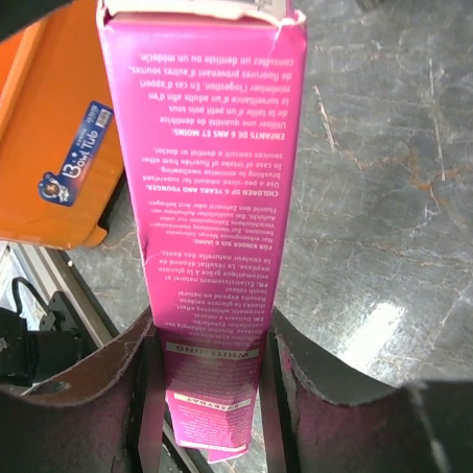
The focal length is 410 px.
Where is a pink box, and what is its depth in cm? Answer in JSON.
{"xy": [212, 178], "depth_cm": 8.0}
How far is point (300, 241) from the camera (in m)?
0.342
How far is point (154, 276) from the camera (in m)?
0.101
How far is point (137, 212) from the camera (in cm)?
8.8
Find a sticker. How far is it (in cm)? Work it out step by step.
Pixel: (75, 155)
Endpoints: (52, 201), (101, 103)
Size in pixels = √((101 - 52)² + (201 - 103)²) = 110 px
Actual size ≈ 11.8 cm
Depth = focal length · actual size / size in pixels = 410 · 11.8 / 110 = 44.0 cm
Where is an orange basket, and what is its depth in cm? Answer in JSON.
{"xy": [13, 115], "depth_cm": 37.4}
